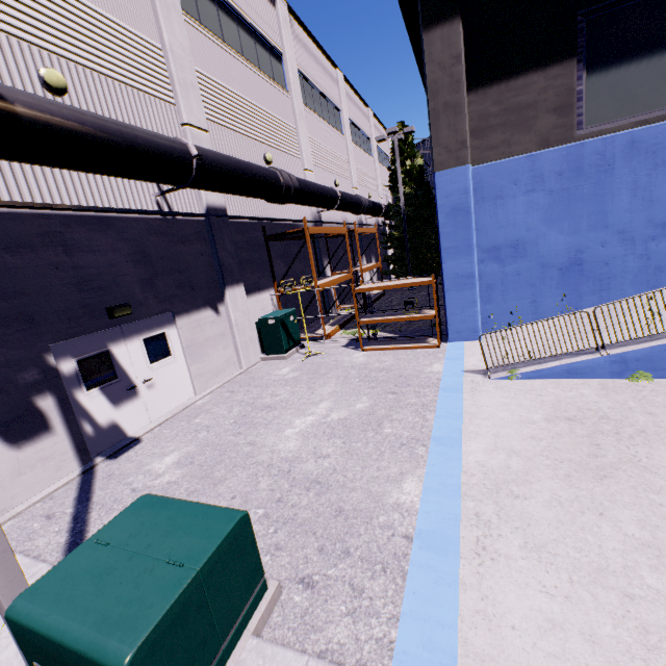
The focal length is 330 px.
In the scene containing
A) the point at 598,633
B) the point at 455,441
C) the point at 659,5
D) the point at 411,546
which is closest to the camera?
the point at 598,633

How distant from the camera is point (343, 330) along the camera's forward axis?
45.4 ft

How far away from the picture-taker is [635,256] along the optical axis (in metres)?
8.73

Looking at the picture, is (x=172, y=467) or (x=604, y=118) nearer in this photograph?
(x=172, y=467)

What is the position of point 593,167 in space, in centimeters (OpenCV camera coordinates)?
(668, -426, 854)

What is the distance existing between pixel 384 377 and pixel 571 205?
6.81 m

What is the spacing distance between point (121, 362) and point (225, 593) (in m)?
6.38

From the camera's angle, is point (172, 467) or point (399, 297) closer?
point (172, 467)

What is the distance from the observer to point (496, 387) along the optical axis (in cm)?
709

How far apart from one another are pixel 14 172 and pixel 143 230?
2.53 metres

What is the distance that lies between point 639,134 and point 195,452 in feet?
41.1

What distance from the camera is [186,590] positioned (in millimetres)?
2498

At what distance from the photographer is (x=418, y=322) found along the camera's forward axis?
1395cm

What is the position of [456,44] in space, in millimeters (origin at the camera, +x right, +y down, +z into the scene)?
(3130, -7330, 8453)

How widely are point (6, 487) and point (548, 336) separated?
38.3 feet

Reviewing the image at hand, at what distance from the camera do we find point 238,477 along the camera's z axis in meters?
5.60

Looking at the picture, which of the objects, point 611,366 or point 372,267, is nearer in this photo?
point 611,366

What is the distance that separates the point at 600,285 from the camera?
9172 millimetres

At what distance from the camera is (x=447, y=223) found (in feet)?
31.7

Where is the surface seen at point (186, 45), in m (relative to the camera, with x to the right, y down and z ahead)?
(-4.27, -8.40, 9.72)

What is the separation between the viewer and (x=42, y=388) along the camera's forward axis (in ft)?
20.2

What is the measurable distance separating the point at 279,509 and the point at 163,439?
4001 millimetres

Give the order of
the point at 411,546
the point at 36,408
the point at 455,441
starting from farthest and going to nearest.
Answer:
1. the point at 36,408
2. the point at 455,441
3. the point at 411,546
